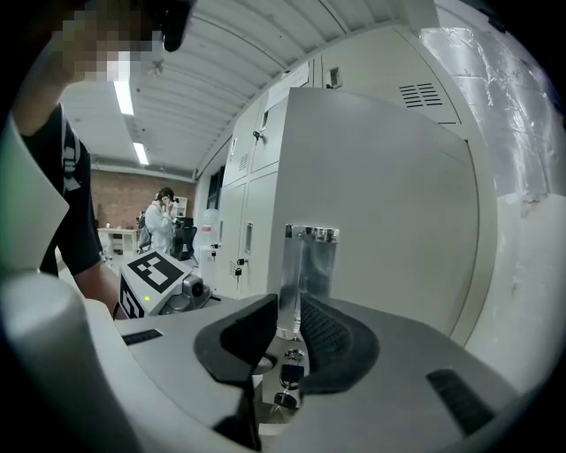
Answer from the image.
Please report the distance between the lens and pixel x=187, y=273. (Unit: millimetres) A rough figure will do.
141

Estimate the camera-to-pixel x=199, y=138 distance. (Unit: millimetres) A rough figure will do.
2311

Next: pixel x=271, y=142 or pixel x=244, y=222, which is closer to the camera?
pixel x=271, y=142

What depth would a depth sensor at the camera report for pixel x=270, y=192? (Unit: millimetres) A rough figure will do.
376

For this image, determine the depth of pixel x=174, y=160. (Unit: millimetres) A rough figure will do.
3130

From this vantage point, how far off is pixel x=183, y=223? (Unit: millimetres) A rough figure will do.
1678

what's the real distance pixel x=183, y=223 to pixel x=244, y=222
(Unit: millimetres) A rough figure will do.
1792

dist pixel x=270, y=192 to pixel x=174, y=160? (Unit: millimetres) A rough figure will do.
4702

